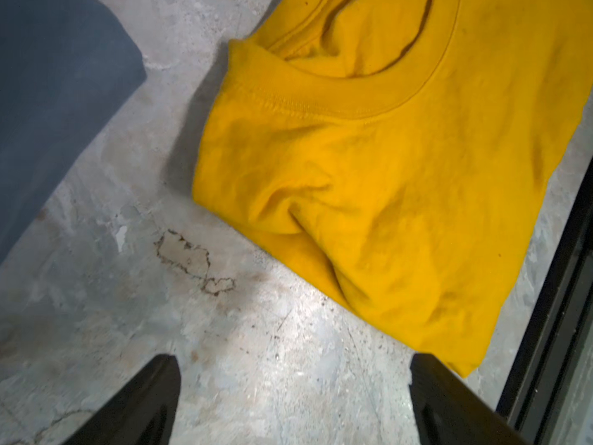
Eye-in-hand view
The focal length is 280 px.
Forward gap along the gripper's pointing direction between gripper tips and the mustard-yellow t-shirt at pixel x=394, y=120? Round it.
10 cm
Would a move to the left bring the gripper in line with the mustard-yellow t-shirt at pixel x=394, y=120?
no
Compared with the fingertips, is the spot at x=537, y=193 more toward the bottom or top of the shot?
top
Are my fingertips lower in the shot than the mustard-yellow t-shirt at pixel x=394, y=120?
yes
